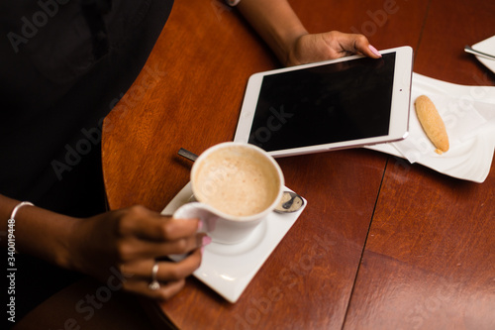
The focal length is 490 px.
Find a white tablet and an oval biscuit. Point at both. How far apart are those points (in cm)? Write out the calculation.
White tablet: at (329, 104), depth ≈ 55.8 cm
Oval biscuit: at (432, 123), depth ≈ 58.5 cm
Offset in the image plane ≈ 13.0 cm
Depth offset = 58.5 − 55.8 = 2.7 cm
Total distance = √(offset in the image plane² + depth offset²) = √(13.0² + 2.7²) = 13.3 cm
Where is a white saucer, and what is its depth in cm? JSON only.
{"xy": [238, 256], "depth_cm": 47.0}
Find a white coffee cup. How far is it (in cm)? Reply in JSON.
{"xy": [233, 190], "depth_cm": 46.7}
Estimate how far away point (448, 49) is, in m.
0.683
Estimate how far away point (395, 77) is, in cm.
55.0
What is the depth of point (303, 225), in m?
0.517
